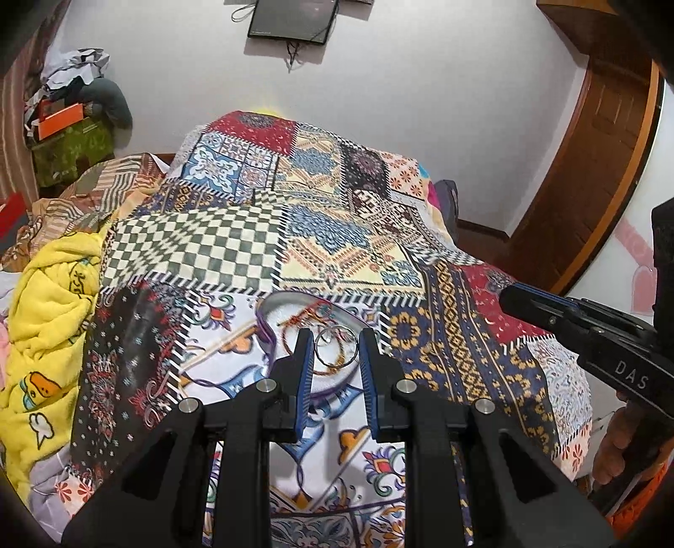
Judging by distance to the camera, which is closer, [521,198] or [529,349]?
[529,349]

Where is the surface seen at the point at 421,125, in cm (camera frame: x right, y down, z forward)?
(50.4, -88.3, 133.2)

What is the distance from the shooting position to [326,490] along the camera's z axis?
0.133m

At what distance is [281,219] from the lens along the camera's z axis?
32.4 cm

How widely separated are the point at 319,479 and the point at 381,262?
25.5 cm

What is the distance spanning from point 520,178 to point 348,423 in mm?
2227

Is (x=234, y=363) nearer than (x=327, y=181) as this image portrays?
Yes

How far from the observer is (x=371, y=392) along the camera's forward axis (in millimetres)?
79

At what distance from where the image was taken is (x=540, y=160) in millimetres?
1492

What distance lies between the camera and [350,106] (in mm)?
1224

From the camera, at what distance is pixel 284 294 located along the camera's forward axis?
23.1cm

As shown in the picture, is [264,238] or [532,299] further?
[264,238]

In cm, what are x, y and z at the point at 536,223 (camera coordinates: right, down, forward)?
(159.0, -38.7, 160.9)

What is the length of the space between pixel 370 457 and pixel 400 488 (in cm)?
3.9

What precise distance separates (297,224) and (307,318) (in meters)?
0.145

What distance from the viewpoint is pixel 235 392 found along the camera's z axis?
0.178 metres

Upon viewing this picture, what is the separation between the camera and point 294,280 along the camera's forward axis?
276 millimetres

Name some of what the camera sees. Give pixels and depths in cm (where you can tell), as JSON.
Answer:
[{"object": "yellow blanket", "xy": [46, 304]}, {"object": "round tray", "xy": [269, 304], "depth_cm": 21.8}, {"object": "patchwork bedspread", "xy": [261, 235], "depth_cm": 29.2}, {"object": "thin silver ring", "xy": [335, 346]}]
